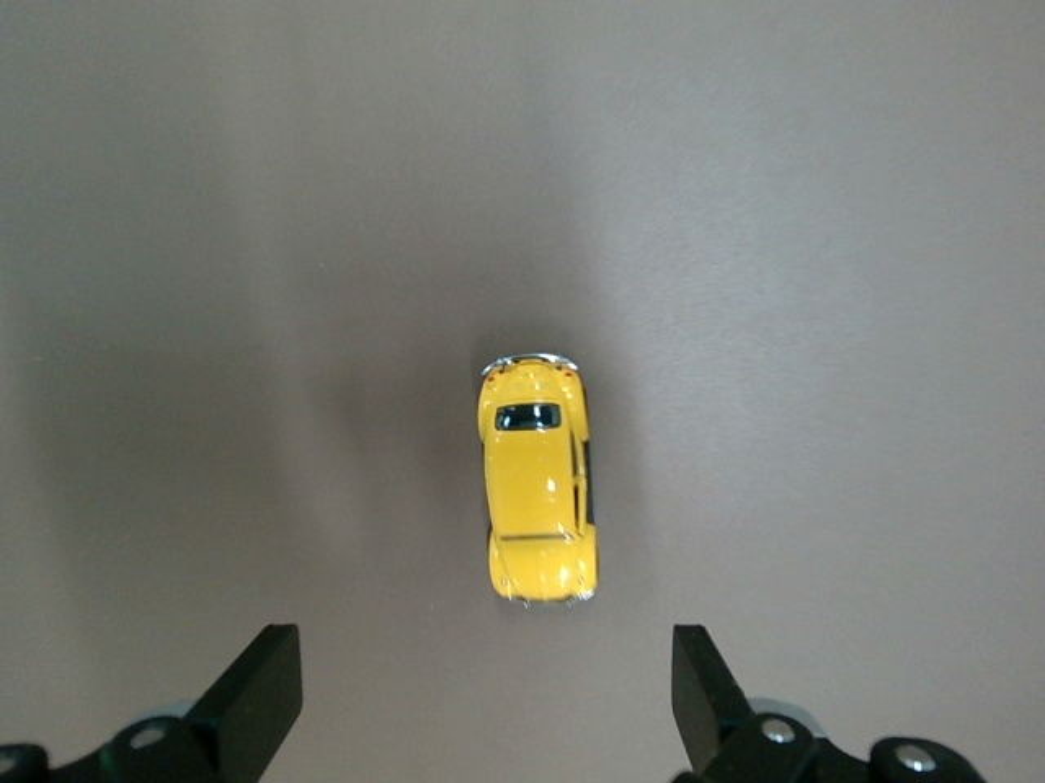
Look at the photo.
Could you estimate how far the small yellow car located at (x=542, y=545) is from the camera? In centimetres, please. ~25.5 cm
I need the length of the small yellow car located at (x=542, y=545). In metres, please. ~0.104 m
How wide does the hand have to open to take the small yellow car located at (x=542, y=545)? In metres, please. ~0.041 m
